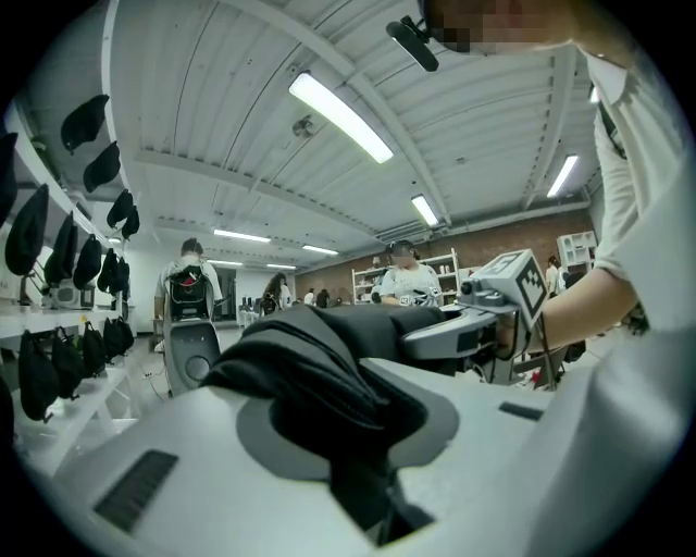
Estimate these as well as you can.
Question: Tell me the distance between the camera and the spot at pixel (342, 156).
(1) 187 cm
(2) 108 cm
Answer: (1) 187 cm

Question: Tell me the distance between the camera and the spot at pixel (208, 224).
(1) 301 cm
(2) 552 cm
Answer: (1) 301 cm

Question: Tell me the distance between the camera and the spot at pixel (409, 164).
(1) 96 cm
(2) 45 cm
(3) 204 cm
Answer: (3) 204 cm

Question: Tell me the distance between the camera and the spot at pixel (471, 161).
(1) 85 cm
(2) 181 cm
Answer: (2) 181 cm

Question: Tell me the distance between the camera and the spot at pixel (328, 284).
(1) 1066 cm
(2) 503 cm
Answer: (2) 503 cm

